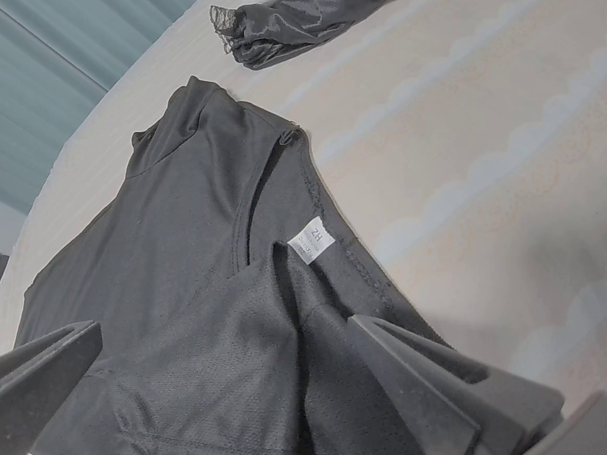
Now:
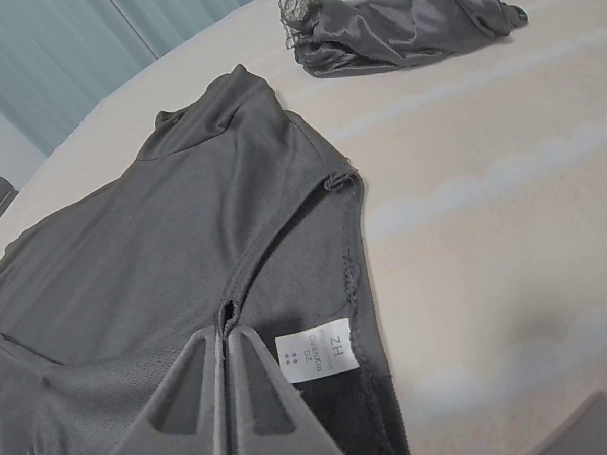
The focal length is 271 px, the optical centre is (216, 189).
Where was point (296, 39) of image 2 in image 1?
[232, 44]
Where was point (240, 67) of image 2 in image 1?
[193, 78]
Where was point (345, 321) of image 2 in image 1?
[317, 218]
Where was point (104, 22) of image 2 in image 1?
[47, 69]
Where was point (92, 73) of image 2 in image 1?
[47, 121]
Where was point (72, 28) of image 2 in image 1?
[18, 82]
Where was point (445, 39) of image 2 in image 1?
[344, 13]
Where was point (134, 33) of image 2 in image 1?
[78, 71]
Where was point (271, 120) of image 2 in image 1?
[230, 112]
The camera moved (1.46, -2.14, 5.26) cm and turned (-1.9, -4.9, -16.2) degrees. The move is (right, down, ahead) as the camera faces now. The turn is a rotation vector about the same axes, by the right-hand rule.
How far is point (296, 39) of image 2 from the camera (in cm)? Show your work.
Same point in image 1: (232, 44)
Lens distortion: too large to triangulate
Depth by eye ~ 25.3 cm
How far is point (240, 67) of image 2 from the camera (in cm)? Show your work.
Same point in image 1: (193, 78)
Lens distortion: small
Corrected for the turn = (193, 78) rotated by (1.9, 4.9, 16.2) degrees = (249, 69)
Shift in x = 249 - 240 = 9 px, too small to triangulate
Depth by eye ~ 25.9 cm
